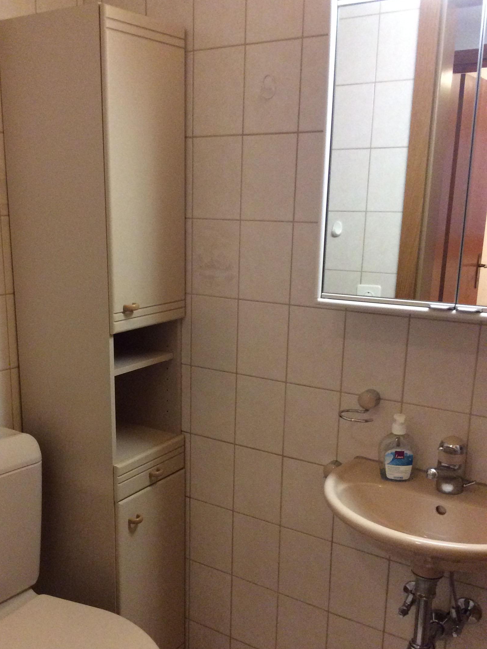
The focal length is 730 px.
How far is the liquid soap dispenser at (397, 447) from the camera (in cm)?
163.2
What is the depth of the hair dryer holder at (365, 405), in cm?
165.8
